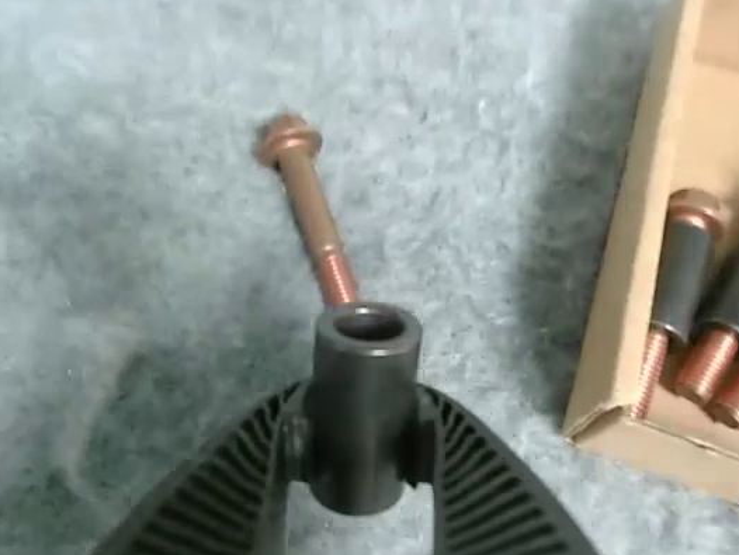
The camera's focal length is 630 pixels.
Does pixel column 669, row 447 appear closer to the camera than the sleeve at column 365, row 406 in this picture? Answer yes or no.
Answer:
no
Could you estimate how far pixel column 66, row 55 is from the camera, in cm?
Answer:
21.9 cm
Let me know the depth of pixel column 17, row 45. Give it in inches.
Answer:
8.7 in
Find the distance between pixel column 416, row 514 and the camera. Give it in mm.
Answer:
159 mm
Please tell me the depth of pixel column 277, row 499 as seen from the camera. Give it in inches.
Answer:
3.9 in
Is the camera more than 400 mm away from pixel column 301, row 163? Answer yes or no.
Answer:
no
